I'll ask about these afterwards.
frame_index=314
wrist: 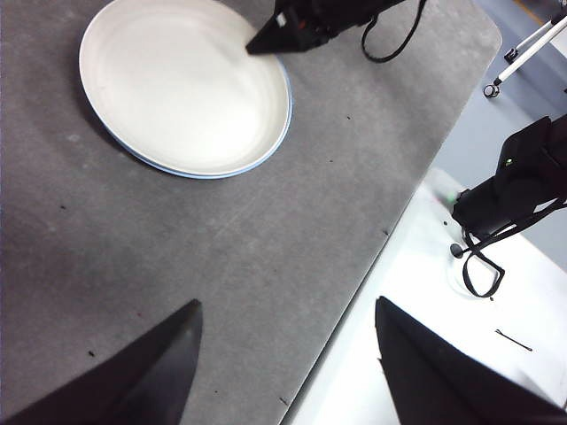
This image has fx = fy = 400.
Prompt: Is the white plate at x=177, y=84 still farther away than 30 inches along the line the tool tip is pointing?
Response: Nope

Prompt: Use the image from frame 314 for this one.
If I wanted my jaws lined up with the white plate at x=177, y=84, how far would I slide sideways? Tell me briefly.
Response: About 4.8 inches to the left.

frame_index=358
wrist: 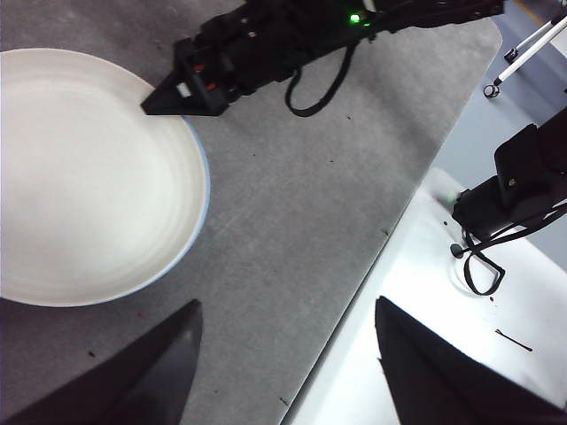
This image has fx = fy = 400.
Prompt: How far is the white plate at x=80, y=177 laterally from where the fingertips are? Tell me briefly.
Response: Close to 6.6 inches to the left.

